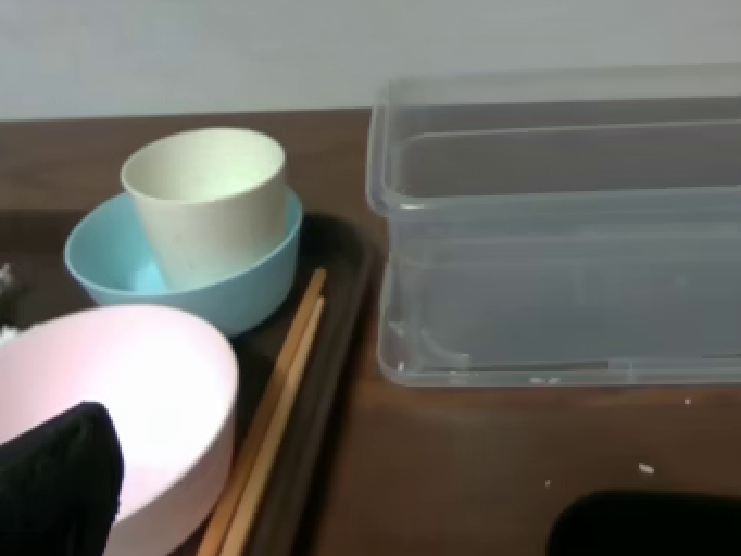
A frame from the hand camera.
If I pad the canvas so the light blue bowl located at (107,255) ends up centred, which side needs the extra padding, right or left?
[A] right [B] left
[B]

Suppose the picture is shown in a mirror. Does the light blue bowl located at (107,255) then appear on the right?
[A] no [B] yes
[B]

